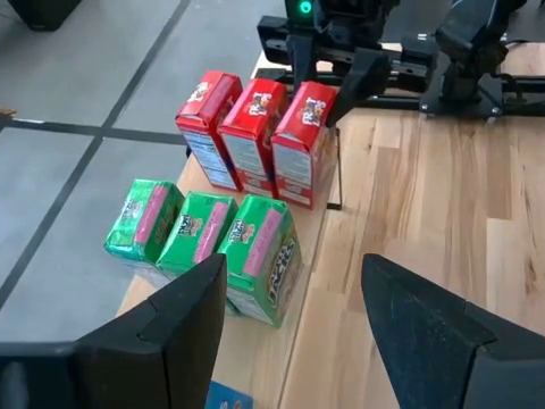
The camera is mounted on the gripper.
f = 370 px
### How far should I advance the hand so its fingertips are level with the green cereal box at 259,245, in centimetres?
14.9 centimetres

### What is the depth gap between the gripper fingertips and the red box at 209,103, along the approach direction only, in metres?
0.283 metres

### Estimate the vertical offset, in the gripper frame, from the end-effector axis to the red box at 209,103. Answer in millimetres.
Up 28 millimetres

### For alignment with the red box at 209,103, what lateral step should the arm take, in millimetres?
Left 67 millimetres

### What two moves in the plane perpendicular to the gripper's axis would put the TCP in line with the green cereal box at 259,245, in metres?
Left 0.015 metres, then down 0.064 metres

